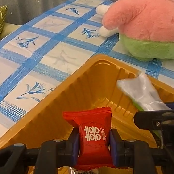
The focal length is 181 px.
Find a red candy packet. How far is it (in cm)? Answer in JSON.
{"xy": [92, 141], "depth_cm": 13.7}
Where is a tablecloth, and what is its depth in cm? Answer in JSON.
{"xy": [42, 56], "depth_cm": 36.9}
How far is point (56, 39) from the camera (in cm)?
41.4
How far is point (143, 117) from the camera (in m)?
0.17
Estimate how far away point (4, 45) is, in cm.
39.3
